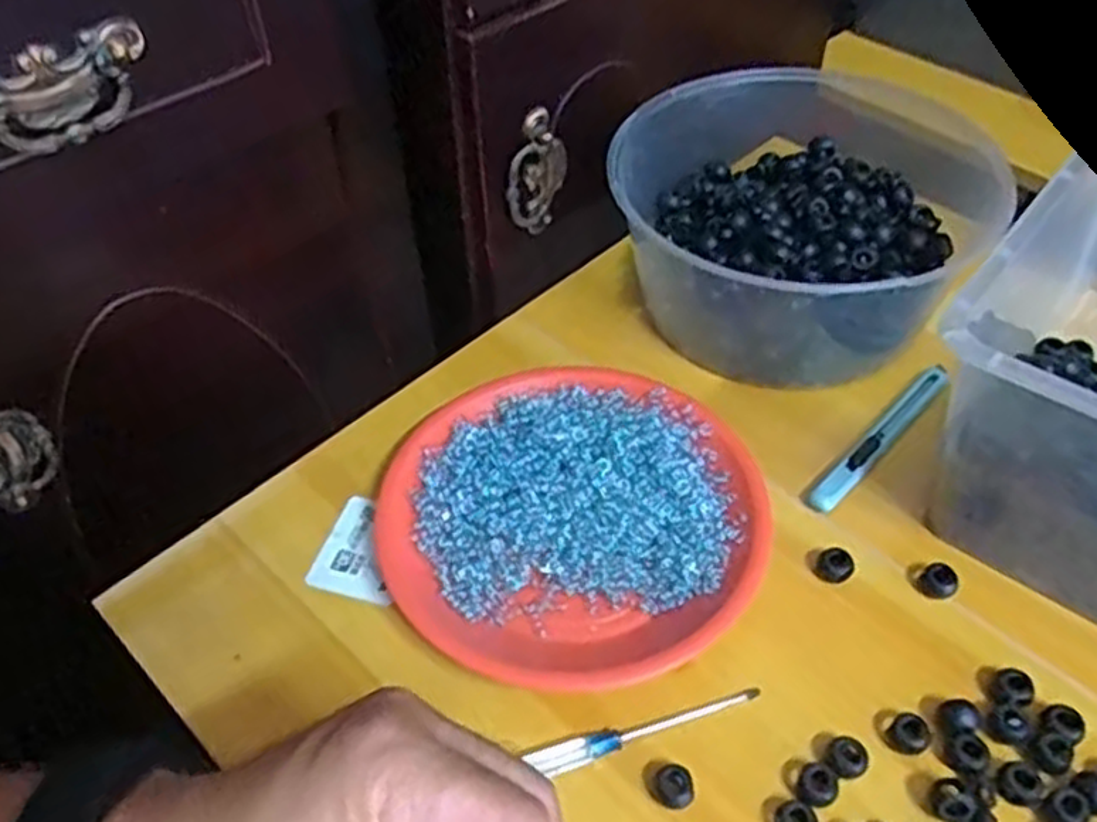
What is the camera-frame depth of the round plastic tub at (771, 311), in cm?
60.2
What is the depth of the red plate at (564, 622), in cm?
49.0
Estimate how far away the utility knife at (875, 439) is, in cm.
52.9
